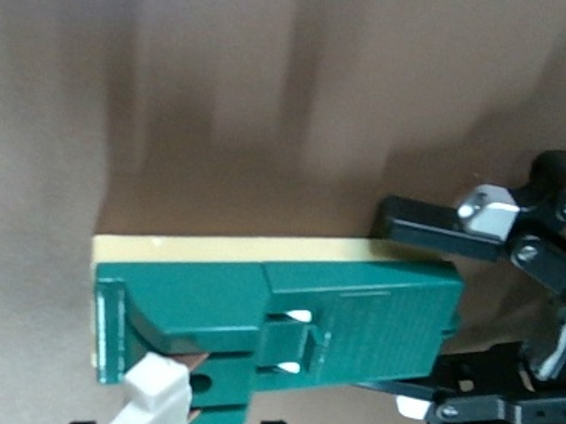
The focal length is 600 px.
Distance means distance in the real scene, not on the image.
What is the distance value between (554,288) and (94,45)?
156 millimetres

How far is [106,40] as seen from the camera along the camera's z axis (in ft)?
0.519

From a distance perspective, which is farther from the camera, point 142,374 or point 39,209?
point 39,209

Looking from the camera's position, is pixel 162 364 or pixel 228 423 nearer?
pixel 162 364

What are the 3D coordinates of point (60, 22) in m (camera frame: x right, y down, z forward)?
(-0.058, -0.049, 0.153)

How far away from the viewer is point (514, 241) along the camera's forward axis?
0.189 meters

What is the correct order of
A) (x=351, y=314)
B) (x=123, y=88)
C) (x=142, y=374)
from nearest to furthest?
1. (x=142, y=374)
2. (x=123, y=88)
3. (x=351, y=314)

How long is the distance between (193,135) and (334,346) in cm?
8.1

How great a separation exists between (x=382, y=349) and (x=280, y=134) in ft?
0.262

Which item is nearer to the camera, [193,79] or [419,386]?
[193,79]

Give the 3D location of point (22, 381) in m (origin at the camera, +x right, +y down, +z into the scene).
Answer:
(-0.094, 0.061, 0.204)

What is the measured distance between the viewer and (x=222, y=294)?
0.169m

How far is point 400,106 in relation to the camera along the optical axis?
0.626ft

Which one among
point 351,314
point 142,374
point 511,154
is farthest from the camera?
point 511,154

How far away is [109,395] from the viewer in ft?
0.711

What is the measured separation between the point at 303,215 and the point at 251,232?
0.060 feet

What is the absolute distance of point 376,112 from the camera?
7.46 inches

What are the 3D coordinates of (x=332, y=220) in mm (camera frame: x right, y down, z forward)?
(17, 3, 205)

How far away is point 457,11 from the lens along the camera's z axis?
7.11 inches

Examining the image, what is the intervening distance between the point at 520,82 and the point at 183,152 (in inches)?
4.30

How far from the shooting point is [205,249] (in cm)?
18.7

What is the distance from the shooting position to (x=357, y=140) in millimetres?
192

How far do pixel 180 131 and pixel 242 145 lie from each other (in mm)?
19
